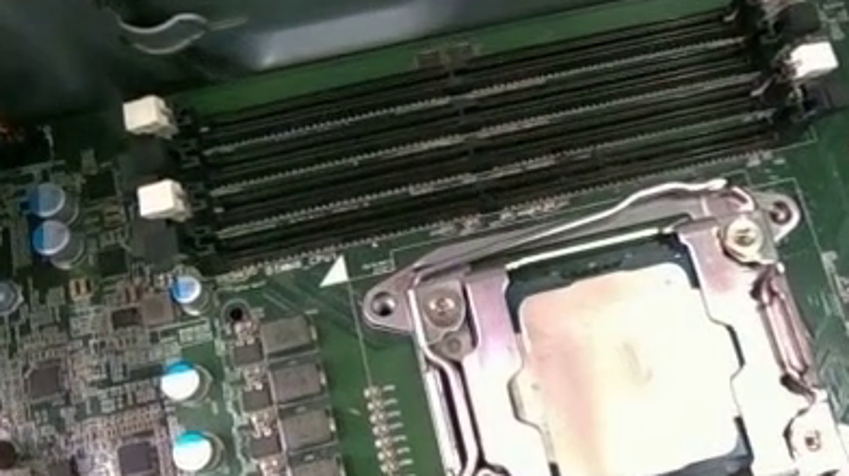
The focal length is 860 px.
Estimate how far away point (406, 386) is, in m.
0.19
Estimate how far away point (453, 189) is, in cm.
19.7
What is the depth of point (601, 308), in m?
0.18
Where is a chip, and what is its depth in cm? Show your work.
Position in the image: (293, 381)
Edges: (270, 388), (323, 377)
Span in the image = sqrt((323 - 270)^2 + (388 - 377)^2) = 54 px
Real span: about 1.1 cm
Distance from the camera = focal length * real span / span in the image = 860 * 1.1 / 54 = 17.5 cm
